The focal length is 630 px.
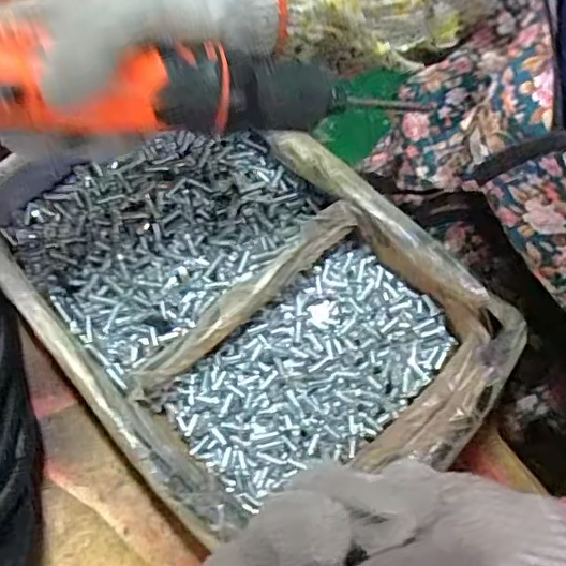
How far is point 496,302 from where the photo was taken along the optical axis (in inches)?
11.98

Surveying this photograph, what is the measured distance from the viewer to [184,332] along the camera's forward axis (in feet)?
1.074

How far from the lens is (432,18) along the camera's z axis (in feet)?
1.097

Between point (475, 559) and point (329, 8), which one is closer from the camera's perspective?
point (475, 559)

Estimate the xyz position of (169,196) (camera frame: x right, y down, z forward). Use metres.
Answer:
(-0.067, -0.051, 0.360)

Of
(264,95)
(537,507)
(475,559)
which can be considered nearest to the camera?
(475,559)

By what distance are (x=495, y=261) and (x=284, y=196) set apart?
0.394ft

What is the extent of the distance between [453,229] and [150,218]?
17.3cm

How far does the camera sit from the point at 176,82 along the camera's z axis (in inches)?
9.88

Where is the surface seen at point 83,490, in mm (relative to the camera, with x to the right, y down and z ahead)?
(-102, 104, 325)

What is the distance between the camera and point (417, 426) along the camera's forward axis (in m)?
0.294

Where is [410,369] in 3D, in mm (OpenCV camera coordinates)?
(63, 42, 334)

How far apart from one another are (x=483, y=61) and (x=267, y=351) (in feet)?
0.599

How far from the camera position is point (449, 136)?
34.1cm

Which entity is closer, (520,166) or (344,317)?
(520,166)

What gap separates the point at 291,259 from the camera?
0.326 metres

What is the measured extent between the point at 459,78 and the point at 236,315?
0.168 meters

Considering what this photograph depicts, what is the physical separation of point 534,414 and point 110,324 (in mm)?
216

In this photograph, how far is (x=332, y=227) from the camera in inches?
13.13

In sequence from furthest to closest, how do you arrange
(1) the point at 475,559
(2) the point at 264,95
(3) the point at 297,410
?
(3) the point at 297,410 → (2) the point at 264,95 → (1) the point at 475,559

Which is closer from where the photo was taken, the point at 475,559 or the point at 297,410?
the point at 475,559

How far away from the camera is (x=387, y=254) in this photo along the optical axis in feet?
1.130

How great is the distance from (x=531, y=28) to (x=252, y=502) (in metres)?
0.239
